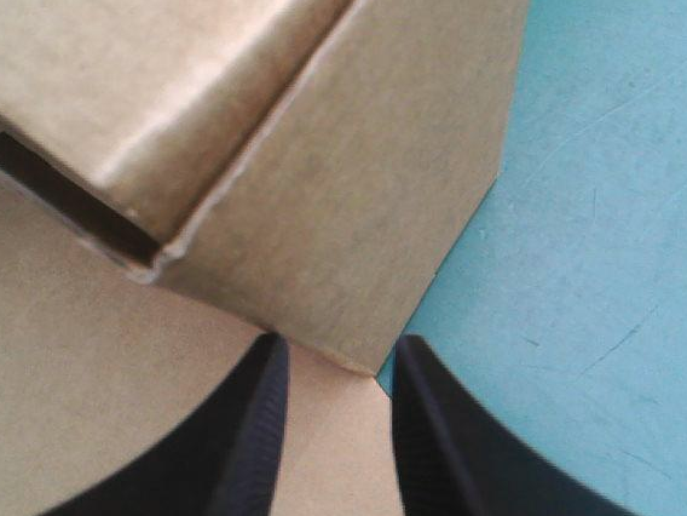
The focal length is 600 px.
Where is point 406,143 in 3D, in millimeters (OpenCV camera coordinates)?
(13, -23, 121)

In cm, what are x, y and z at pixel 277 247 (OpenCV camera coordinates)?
(-1.0, -0.2, 9.4)

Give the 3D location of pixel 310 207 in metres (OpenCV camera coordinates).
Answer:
(-0.005, -0.008, 0.096)

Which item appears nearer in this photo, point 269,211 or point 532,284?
point 269,211

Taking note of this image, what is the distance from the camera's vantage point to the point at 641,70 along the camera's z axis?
259 millimetres

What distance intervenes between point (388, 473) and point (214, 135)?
0.651ft

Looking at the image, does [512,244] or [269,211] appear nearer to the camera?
[269,211]

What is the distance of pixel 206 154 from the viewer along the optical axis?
70 mm

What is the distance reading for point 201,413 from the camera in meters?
0.09

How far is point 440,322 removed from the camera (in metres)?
0.25

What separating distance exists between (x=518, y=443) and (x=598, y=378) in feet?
0.56

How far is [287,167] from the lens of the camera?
8.3cm

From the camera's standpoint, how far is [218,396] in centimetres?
9.3

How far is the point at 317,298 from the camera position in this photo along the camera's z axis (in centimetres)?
12.5

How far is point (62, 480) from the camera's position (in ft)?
0.85

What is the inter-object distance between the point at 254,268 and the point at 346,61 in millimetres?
34

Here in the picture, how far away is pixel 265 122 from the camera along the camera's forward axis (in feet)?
0.25

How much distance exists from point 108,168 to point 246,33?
0.02m

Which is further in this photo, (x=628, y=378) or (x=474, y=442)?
(x=628, y=378)

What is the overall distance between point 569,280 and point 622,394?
0.151 ft
